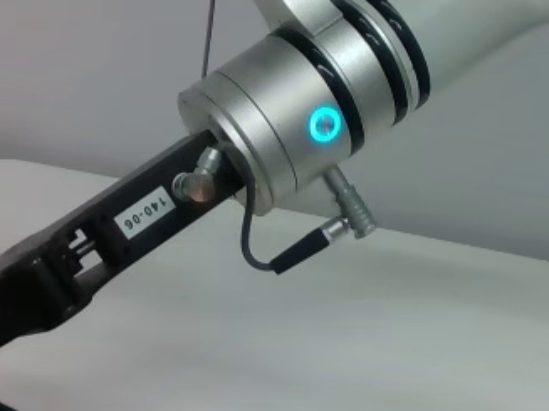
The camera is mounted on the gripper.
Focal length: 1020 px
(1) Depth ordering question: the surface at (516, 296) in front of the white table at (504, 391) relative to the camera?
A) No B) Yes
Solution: A) No
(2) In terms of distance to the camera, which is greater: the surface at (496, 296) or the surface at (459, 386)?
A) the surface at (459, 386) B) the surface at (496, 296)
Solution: B) the surface at (496, 296)
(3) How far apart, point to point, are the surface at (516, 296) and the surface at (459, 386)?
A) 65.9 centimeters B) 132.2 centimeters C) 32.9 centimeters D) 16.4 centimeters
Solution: D) 16.4 centimeters
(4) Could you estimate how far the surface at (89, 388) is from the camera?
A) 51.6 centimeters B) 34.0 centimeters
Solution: A) 51.6 centimeters
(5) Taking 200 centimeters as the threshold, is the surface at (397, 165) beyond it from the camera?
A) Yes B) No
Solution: B) No
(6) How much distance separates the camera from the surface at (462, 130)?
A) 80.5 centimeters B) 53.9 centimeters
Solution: A) 80.5 centimeters
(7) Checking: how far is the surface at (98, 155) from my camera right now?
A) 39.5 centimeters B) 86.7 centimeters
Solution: B) 86.7 centimeters
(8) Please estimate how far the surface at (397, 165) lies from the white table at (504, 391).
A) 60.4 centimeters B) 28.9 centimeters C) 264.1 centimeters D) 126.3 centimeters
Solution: B) 28.9 centimeters
